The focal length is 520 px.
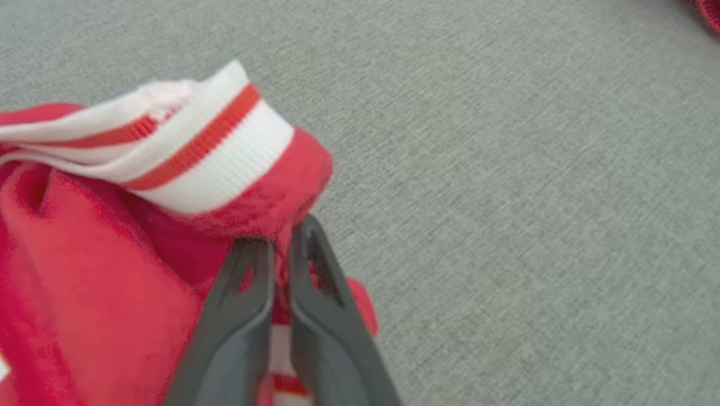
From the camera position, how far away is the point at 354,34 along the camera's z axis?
254mm

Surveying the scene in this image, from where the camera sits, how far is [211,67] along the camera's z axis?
0.224 m

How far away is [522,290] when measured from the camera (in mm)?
193

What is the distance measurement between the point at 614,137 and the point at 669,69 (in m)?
0.070

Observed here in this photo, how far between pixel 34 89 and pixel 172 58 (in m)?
0.061

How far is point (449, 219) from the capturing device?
20.3 centimetres

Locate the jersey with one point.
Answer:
[33,314]

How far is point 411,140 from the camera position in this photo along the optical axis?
22.1 centimetres

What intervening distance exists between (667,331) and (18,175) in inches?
8.43

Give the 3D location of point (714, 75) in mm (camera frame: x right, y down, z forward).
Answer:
(179, -65, 294)

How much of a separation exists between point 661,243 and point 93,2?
282 mm

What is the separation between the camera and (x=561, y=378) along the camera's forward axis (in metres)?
0.180

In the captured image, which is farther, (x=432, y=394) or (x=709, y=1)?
(x=709, y=1)

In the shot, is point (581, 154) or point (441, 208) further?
point (581, 154)

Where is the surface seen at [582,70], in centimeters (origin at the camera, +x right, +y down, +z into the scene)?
(10.7, -6.5, 27.2)

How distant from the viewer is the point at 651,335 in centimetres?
19.8

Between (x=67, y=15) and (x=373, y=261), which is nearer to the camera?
(x=373, y=261)

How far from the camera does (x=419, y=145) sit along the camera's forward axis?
0.220m
